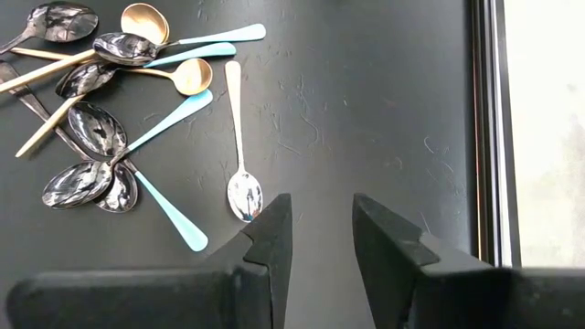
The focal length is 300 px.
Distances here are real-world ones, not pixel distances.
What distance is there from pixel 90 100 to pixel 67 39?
0.188ft

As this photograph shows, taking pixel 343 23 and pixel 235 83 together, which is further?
pixel 343 23

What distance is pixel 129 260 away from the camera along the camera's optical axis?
27.2 cm

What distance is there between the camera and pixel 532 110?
5.093 ft

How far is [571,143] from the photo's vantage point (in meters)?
1.616

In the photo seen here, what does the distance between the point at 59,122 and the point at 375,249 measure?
0.303 m

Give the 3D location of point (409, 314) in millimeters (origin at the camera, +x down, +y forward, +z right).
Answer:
(33, 64, 26)

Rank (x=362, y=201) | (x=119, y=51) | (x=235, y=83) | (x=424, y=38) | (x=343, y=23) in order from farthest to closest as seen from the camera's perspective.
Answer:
(x=424, y=38) → (x=343, y=23) → (x=235, y=83) → (x=119, y=51) → (x=362, y=201)

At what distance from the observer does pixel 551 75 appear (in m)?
1.632

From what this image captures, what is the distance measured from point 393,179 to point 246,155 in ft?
0.618

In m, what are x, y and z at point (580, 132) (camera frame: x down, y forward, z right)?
(-0.178, 1.646, 1.620)

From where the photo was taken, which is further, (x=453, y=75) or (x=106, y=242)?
(x=453, y=75)

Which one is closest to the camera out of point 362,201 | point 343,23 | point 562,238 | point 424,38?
point 362,201

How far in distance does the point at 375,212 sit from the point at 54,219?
11.46 inches

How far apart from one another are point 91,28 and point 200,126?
135 millimetres

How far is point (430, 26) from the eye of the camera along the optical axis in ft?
1.403

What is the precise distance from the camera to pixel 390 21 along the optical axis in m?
0.406

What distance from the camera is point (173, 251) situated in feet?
0.932

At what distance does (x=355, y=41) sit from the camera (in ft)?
1.255

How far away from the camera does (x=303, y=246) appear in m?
0.326

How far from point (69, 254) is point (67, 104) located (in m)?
0.131

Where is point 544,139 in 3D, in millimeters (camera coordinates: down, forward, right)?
(-135, 1555, 1338)

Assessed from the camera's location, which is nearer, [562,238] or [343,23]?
[343,23]
